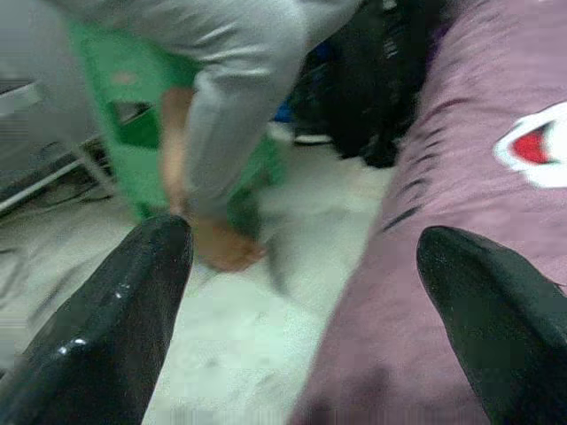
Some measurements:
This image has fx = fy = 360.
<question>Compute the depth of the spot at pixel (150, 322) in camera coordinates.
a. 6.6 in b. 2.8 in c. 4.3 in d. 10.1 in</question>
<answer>b</answer>
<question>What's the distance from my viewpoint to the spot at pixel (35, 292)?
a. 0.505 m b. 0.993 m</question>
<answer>b</answer>
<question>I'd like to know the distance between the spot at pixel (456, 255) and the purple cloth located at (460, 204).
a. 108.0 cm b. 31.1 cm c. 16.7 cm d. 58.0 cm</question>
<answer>c</answer>
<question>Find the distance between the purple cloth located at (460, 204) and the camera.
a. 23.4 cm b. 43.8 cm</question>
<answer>a</answer>
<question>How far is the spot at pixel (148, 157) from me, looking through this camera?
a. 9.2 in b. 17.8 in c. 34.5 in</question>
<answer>c</answer>
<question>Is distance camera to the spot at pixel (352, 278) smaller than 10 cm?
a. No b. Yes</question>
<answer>a</answer>
